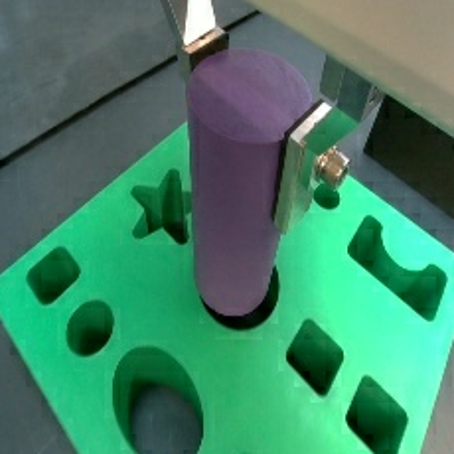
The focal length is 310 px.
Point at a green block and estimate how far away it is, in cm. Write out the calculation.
Pixel: (342, 379)
Edge pixels: (12, 265), (436, 391)
Apparent size = √((436 - 12)² + (391 - 265)²) = 442 px
Actual size ≈ 25.9 cm
Distance from the camera = focal length · actual size / apparent size = 310 · 25.9 / 442 = 18.2 cm
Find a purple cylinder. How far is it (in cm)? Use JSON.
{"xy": [241, 105], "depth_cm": 11.6}
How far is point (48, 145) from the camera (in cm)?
32.0
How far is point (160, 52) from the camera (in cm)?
39.3
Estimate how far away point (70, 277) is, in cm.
21.9
